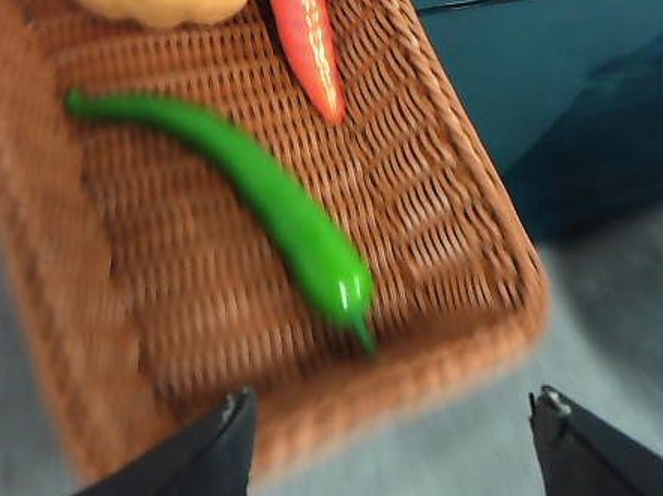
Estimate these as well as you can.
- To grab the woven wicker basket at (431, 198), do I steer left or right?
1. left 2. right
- 2. right
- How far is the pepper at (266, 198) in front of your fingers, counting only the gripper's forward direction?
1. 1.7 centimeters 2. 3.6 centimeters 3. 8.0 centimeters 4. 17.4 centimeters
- 4. 17.4 centimeters
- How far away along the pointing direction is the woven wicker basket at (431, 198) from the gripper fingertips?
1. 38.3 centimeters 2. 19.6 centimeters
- 2. 19.6 centimeters
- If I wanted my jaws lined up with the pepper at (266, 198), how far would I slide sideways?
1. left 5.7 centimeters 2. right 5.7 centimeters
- 1. left 5.7 centimeters
